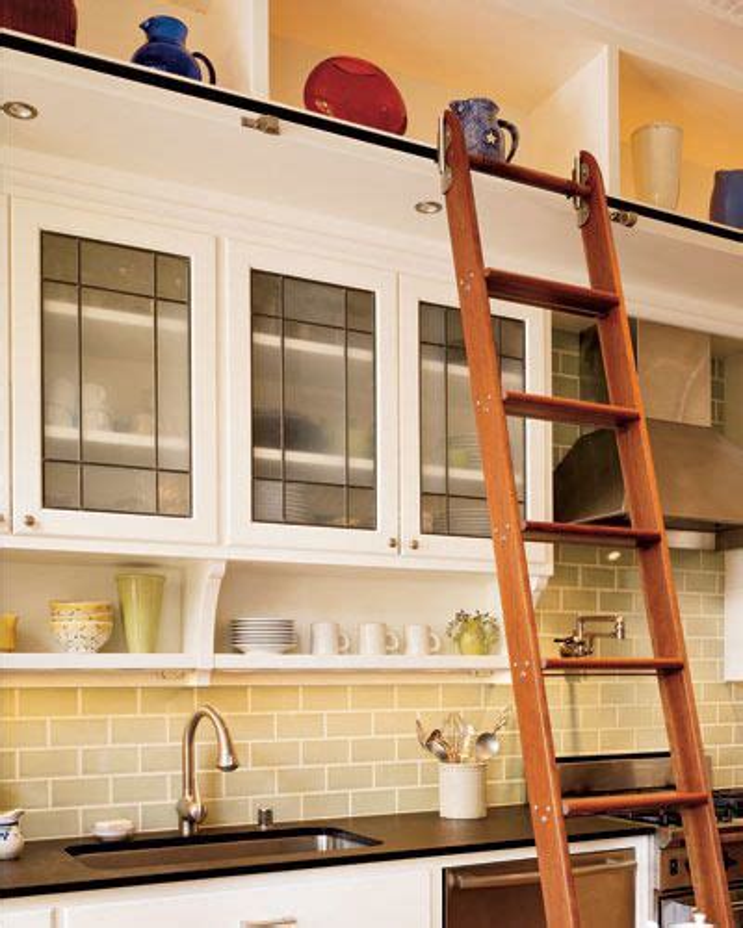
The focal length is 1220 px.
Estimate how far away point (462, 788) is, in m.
3.68
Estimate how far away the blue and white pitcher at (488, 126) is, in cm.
342.4
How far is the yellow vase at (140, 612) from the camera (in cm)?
326.4
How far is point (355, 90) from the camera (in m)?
3.35
